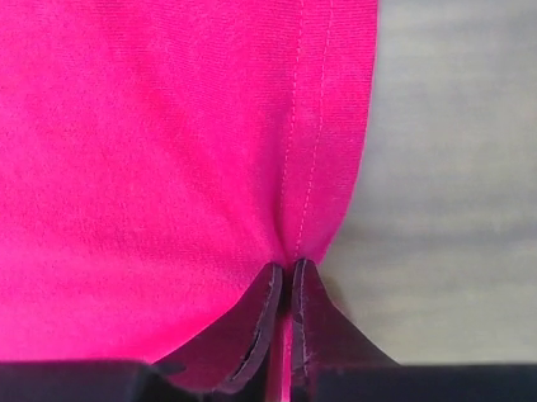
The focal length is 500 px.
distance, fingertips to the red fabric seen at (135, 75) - 7 cm
